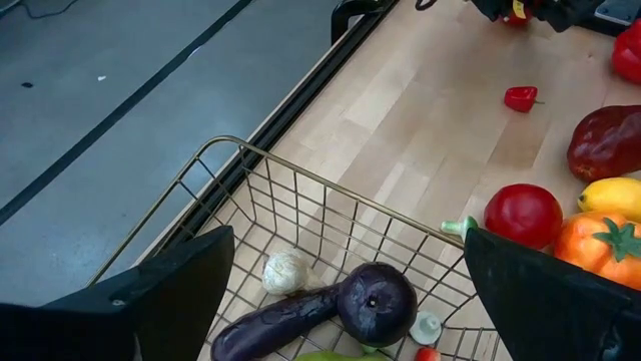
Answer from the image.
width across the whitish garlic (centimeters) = 5
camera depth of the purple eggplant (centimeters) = 30
